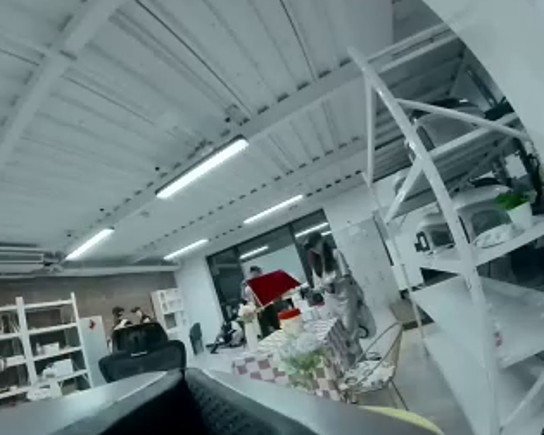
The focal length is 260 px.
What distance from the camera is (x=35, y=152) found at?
5.782 feet

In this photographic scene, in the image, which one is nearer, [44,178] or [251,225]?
[44,178]

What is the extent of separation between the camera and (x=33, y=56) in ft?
3.612

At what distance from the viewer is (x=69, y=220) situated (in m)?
3.075

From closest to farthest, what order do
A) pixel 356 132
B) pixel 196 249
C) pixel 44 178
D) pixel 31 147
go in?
pixel 31 147
pixel 44 178
pixel 356 132
pixel 196 249

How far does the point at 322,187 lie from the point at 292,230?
1083 millimetres

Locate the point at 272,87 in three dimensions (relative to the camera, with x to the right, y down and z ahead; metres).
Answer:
(0.048, -1.289, 2.540)

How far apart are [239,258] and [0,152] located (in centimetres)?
459.2

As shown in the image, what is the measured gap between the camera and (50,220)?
284.0 centimetres

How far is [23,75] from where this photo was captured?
1151mm

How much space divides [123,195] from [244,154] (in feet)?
5.813

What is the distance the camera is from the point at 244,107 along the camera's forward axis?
8.746ft

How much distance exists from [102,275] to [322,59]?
5413mm

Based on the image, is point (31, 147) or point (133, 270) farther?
point (133, 270)

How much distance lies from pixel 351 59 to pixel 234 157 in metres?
1.827

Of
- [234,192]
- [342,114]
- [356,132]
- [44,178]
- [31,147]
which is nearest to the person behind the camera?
[31,147]

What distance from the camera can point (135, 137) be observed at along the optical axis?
231.8 cm

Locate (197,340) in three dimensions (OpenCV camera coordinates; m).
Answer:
(-1.412, 2.533, 4.810)

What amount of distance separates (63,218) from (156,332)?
2.896 metres

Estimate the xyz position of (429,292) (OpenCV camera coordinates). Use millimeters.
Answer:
(1527, 666, 2419)

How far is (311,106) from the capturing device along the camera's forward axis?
272.4cm

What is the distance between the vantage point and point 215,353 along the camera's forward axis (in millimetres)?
5075

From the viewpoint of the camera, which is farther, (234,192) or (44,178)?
(234,192)
